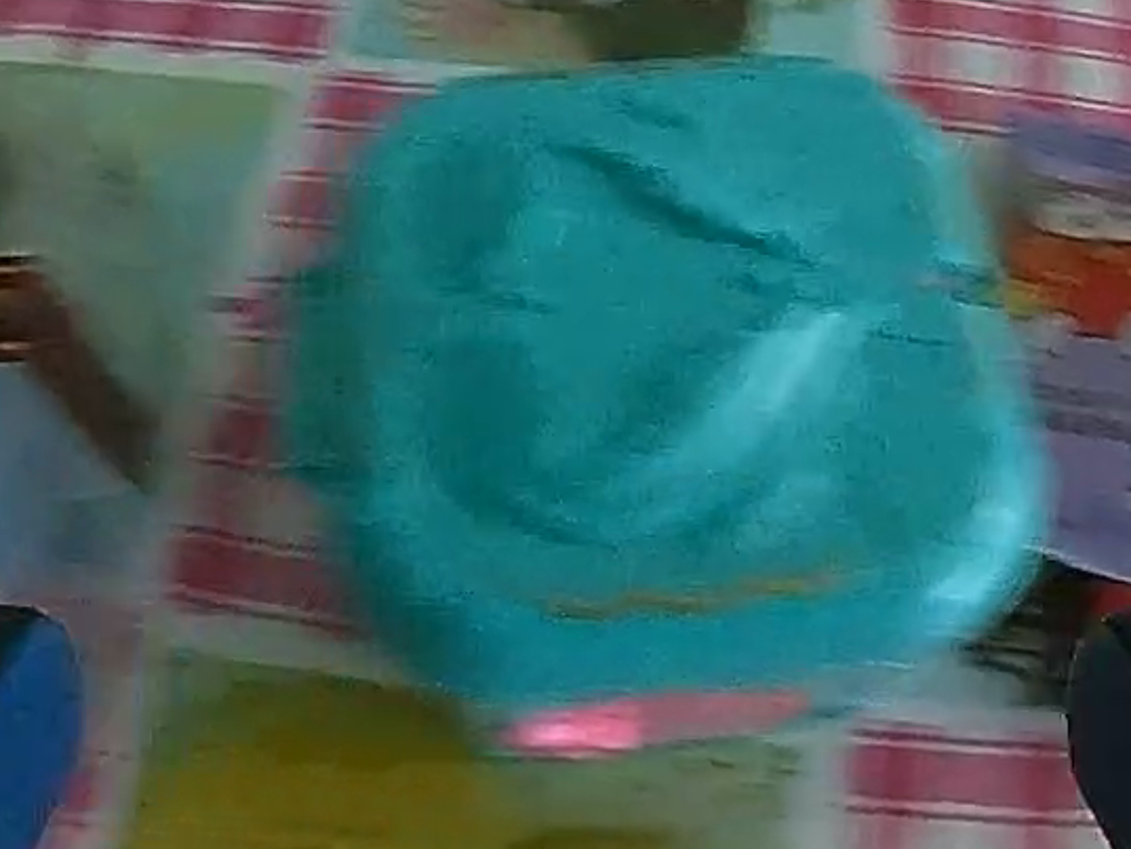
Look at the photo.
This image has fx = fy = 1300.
Input: Copying the photo's arrangement of the purple packet at (1121, 380) and the teal cube at (668, 359) onto a shelf, which side would the teal cube at (668, 359) occupy, left or right?
A) right
B) left
Output: B
Input: If you reflected this image in a mirror held along its side edge, would the reflection show the purple packet at (1121, 380) to the right or left of the teal cube at (668, 359)?
A) right
B) left
Output: B
